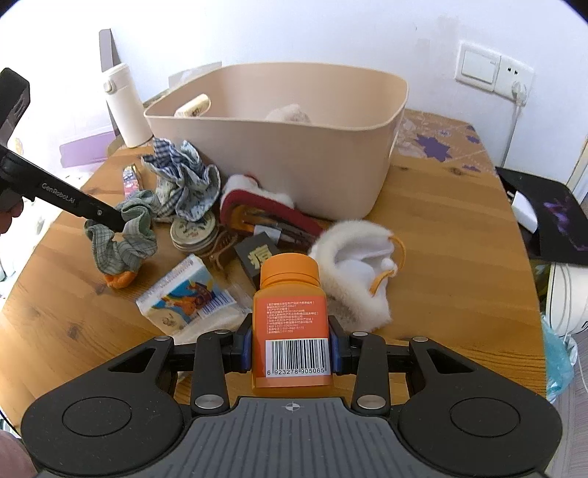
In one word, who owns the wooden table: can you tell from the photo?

Unknown

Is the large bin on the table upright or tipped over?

Upright

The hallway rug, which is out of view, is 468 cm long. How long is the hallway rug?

468 cm

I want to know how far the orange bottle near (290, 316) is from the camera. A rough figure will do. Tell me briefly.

That's 4 in.

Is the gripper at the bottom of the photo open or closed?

It is closed around an orange bottle.

